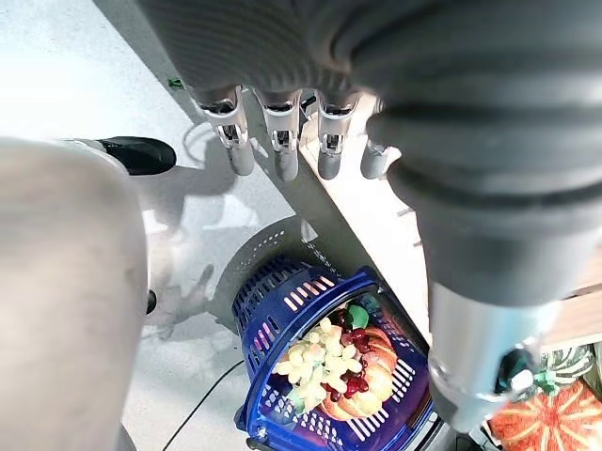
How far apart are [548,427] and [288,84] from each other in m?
0.812

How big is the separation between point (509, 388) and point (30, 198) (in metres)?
0.199

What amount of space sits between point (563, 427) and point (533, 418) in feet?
0.172

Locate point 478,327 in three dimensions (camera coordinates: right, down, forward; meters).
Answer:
(0.037, 0.018, 0.065)

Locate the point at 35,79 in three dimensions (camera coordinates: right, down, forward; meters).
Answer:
(-0.454, -0.277, 0.485)

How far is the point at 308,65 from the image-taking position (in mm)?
72

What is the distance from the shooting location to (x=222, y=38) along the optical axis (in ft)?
0.219

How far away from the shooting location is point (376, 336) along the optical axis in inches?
23.78

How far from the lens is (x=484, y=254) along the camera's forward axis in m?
0.055

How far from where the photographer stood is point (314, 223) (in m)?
0.786

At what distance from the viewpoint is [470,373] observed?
0.233ft

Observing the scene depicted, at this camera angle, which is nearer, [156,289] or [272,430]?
[272,430]

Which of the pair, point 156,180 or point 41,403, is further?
point 156,180

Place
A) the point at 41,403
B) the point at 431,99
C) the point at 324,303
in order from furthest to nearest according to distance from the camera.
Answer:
the point at 324,303, the point at 41,403, the point at 431,99

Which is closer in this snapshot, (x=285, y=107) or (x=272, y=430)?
(x=285, y=107)

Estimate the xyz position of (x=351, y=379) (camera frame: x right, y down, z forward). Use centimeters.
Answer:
(8.8, 27.1, 59.3)

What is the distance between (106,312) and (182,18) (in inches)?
4.66

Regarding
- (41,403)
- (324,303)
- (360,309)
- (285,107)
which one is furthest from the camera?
(360,309)

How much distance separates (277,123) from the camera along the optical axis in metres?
0.154

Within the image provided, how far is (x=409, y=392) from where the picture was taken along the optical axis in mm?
661

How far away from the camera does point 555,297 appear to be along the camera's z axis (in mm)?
56

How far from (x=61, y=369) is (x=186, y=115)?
1.953ft

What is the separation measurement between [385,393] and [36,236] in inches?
24.85
